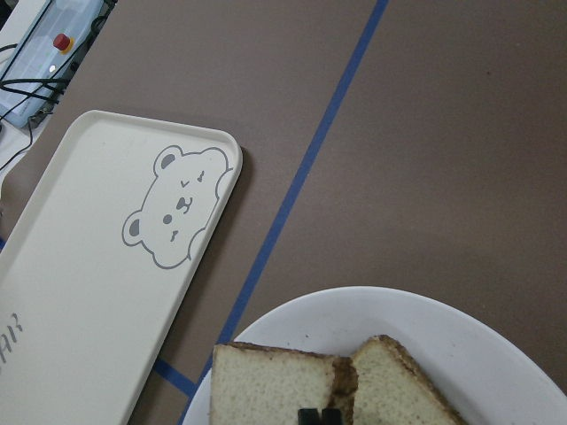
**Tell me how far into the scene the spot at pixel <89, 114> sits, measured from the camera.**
47.2 centimetres

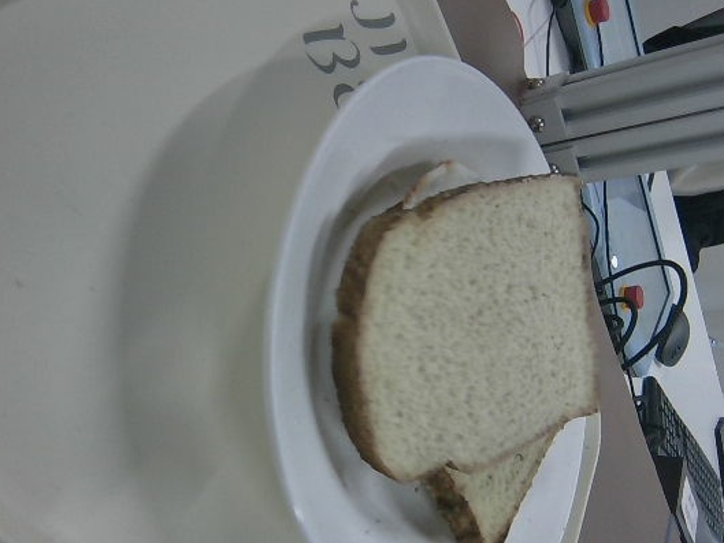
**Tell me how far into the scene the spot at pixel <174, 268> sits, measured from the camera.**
17.8 centimetres

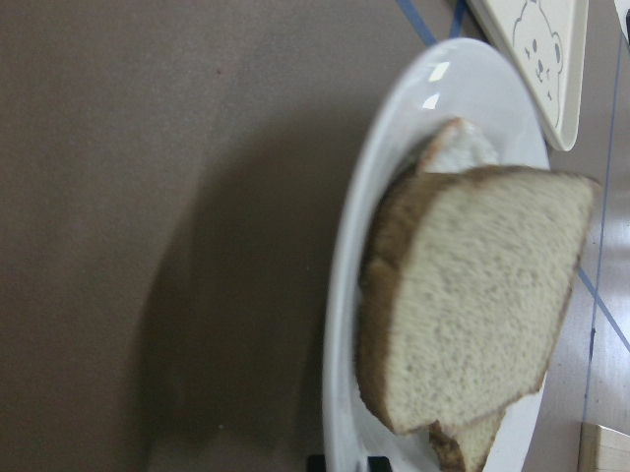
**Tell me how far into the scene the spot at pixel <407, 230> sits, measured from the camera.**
14.3 centimetres

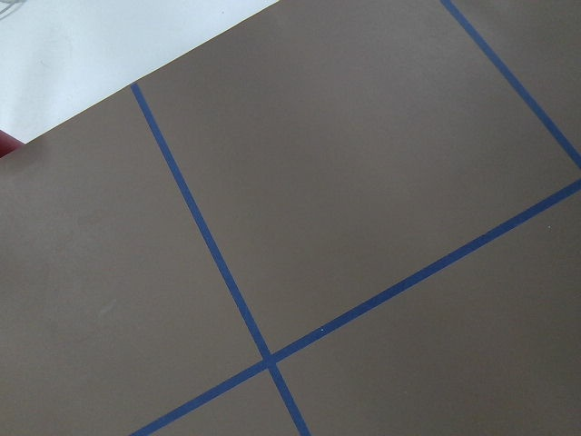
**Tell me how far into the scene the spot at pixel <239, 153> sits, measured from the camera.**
50.9 centimetres

